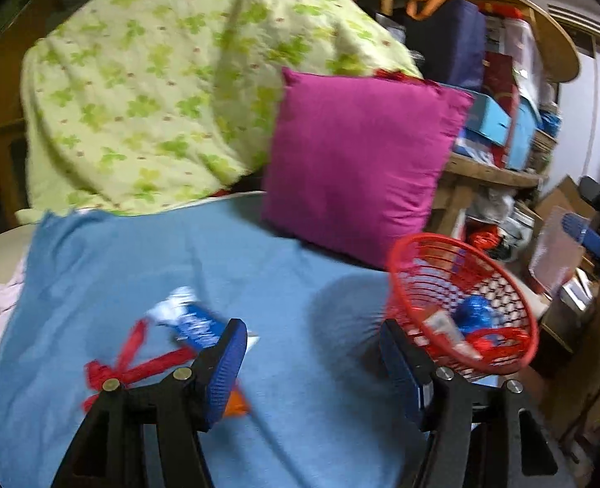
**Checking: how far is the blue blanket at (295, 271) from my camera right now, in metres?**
0.466 m

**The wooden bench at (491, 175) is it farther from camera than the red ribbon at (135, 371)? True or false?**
true

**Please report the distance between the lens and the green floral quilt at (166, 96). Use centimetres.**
74.7 cm

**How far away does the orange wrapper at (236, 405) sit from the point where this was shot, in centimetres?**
23.4 cm

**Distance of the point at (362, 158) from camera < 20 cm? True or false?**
false

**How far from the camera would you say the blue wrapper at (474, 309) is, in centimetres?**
29.3 cm

